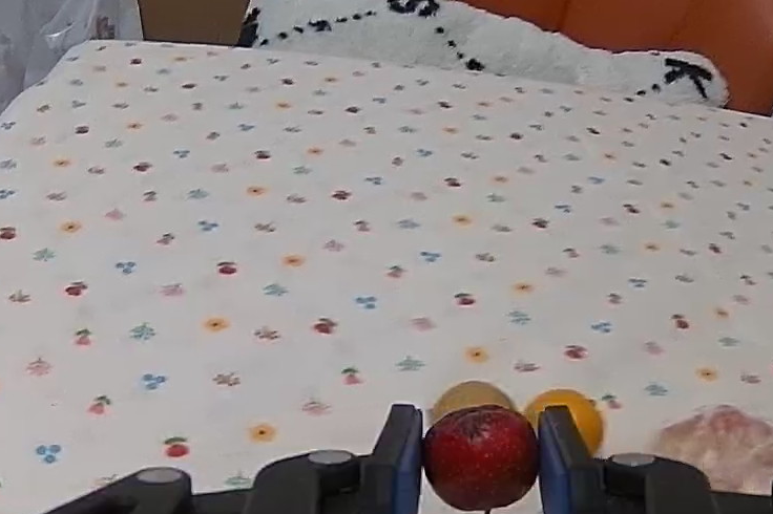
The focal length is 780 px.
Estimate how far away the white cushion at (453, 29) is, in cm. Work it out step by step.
True span ~ 45.8 cm
Edge pixels: (248, 3), (713, 63)
Span in pixels = sqrt((713 - 248)**2 + (63 - 3)**2) = 469 px
Depth = focal length * true span / span in pixels = 780 * 45.8 / 469 = 76.2 cm
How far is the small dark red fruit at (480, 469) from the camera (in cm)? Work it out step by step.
True span ~ 2.1 cm
Edge pixels: (480, 405), (480, 512)
Span in pixels = 512 - 405 = 107 px
Depth = focal length * true span / span in pixels = 780 * 2.1 / 107 = 15.3 cm
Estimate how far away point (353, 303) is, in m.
0.27
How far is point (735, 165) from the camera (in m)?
0.46
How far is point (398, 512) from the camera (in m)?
0.11
